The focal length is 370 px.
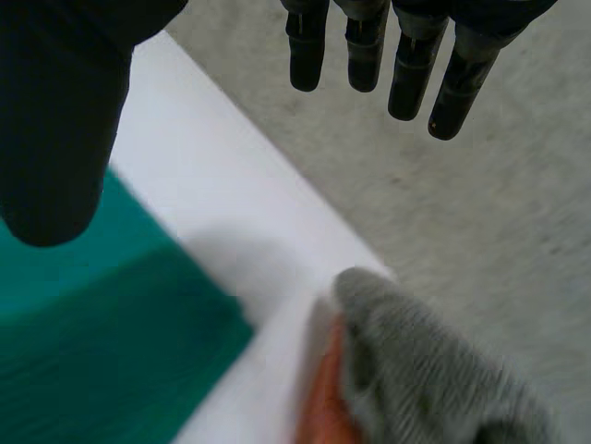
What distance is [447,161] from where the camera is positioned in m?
0.55

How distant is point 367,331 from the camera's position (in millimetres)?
213

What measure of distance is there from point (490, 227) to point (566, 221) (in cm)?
9.8

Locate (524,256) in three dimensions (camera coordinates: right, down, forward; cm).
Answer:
(35.2, 5.7, 54.5)

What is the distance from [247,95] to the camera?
0.62m

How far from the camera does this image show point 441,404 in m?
0.15

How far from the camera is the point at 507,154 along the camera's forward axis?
518mm

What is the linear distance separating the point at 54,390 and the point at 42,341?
0.02 m

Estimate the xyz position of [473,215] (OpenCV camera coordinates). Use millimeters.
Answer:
(276, -6, 553)

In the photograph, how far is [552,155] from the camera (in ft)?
1.64

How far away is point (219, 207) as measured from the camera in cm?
35.9

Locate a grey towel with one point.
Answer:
[434,371]

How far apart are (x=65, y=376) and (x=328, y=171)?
1.618ft

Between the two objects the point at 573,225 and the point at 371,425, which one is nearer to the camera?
the point at 371,425

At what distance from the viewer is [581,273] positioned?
0.53m

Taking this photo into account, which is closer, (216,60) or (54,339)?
(54,339)

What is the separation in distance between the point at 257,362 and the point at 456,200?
0.43 m

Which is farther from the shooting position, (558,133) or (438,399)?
(558,133)
